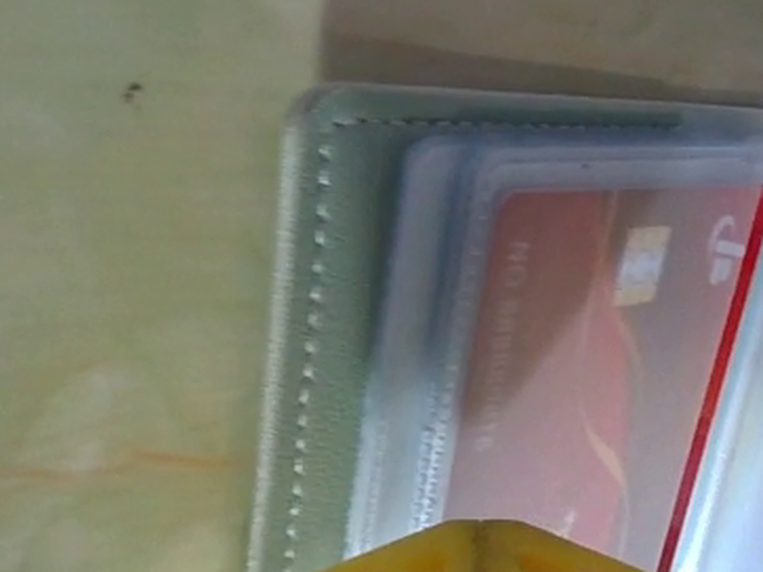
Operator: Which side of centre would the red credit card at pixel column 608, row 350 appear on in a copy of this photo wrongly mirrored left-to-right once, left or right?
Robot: left
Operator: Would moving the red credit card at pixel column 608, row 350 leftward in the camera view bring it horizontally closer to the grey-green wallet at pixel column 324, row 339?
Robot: yes
